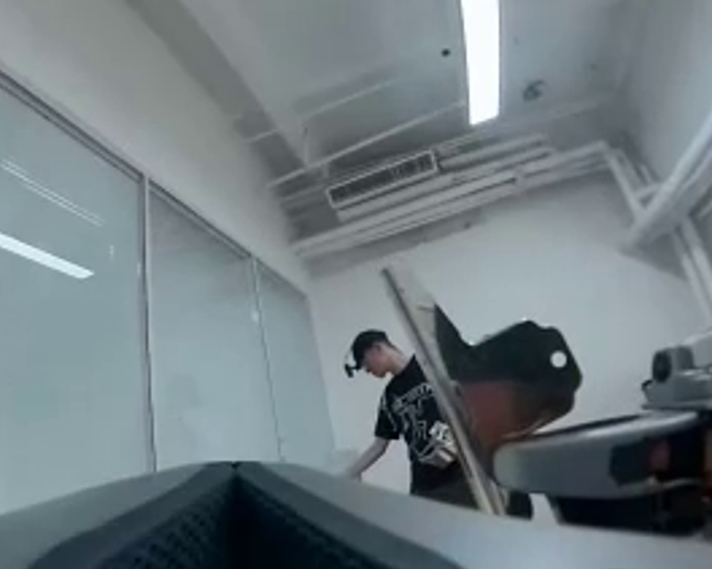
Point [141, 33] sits 2.15 meters from the camera.
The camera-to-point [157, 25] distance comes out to 2.26 meters.
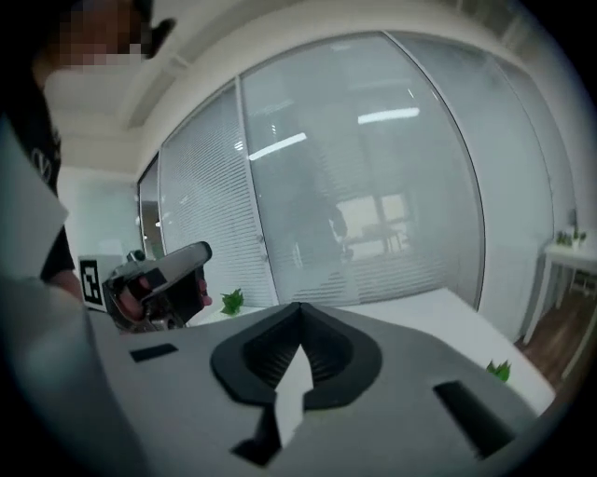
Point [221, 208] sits 0.77 meters from the camera.
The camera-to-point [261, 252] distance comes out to 0.70 meters.
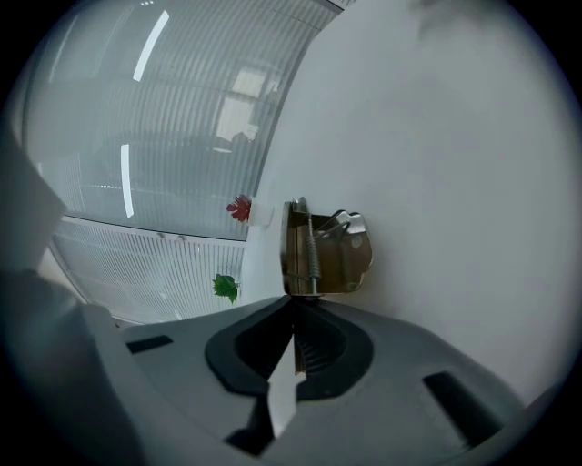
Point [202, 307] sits 0.82 meters from the camera.
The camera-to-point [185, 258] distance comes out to 0.56 meters.
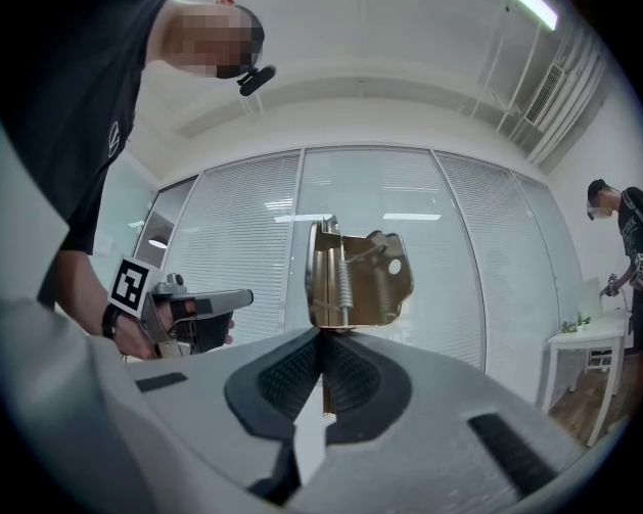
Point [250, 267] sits 0.86 meters from the camera.
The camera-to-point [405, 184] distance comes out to 0.96 meters.
